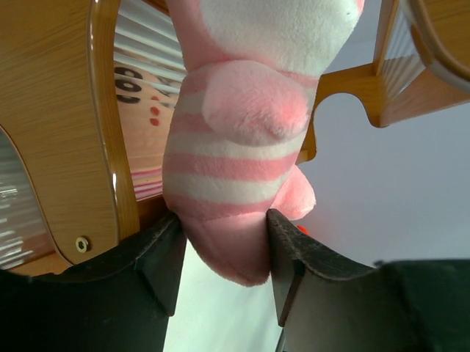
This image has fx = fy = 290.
If this photo were flipped horizontally, left to right, would the pink striped toy seen at (x=242, y=147) be on the right or left side of the shelf post seen at (x=110, y=147)?
=> left
With columns numbered from the right edge, is the column shift that would bring the shelf post seen at (x=110, y=147) to the centre positive or negative?
=> negative
